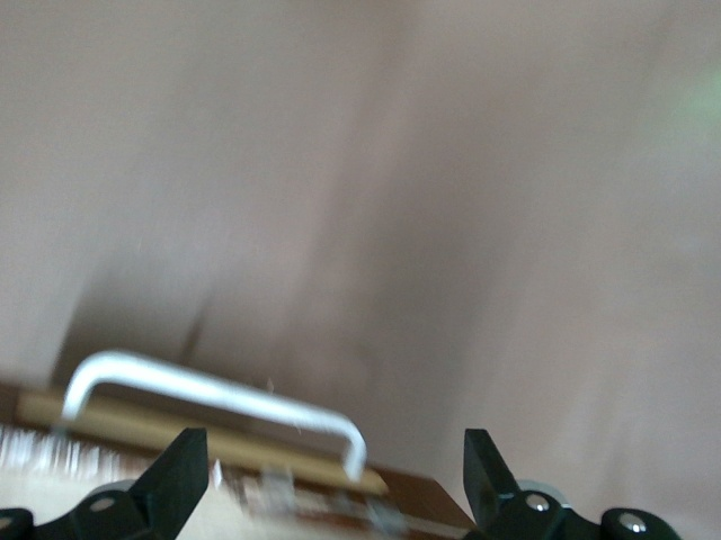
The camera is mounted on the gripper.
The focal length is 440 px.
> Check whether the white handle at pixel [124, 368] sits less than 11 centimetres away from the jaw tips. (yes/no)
No.
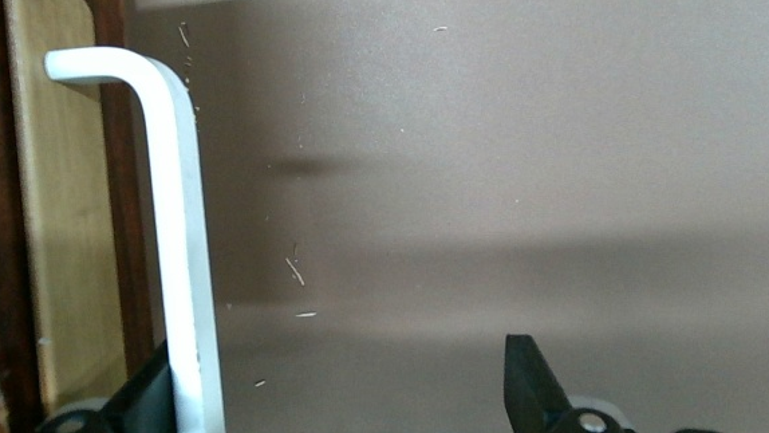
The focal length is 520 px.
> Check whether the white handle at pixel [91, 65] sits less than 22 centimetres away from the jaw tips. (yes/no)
Yes.
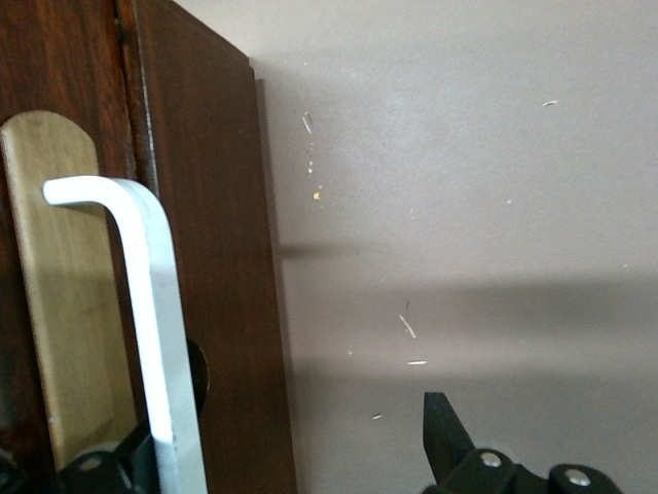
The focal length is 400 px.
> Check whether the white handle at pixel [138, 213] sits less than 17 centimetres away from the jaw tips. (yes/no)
Yes.
